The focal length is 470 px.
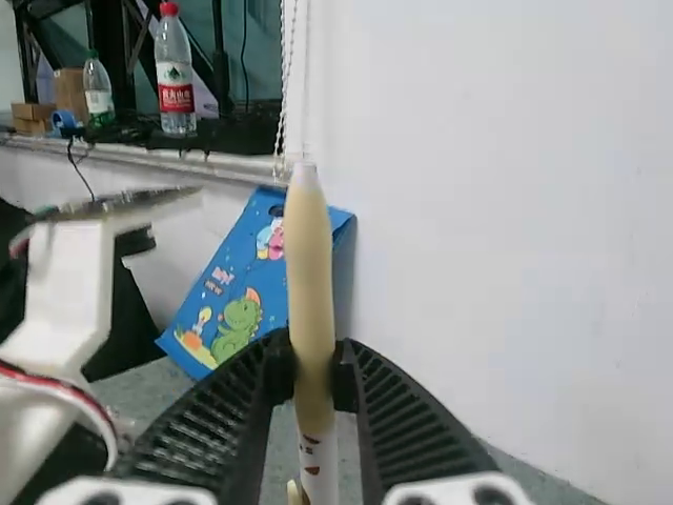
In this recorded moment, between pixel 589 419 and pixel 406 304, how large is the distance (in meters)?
0.212

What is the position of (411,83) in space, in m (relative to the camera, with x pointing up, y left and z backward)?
(0.181, -0.070, -0.508)

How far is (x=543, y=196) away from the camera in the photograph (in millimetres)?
421

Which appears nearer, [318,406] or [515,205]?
[318,406]

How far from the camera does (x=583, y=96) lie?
388 mm

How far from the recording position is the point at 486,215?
461 mm

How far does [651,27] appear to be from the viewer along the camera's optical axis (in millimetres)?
349

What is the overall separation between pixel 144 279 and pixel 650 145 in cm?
100.8

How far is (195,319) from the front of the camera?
0.656 meters

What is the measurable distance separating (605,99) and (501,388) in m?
0.281

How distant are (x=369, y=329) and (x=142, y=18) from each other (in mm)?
1069

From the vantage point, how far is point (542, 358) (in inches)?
17.43

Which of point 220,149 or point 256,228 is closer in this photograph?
point 256,228

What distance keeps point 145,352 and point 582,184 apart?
2.177 feet

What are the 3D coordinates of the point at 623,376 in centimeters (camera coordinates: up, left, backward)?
(-10.2, -23.1, -39.6)

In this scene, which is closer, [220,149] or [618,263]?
[618,263]

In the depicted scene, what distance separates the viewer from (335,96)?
0.587 meters

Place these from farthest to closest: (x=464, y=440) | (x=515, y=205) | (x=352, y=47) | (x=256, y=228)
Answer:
(x=256, y=228)
(x=352, y=47)
(x=515, y=205)
(x=464, y=440)

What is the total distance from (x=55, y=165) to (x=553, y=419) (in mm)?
1416

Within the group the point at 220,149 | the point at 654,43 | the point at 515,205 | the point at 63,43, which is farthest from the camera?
the point at 63,43

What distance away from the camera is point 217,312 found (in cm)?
63.6

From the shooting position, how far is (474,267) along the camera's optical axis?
1.570ft

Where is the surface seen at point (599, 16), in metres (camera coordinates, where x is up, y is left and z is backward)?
(0.186, -0.200, -0.373)
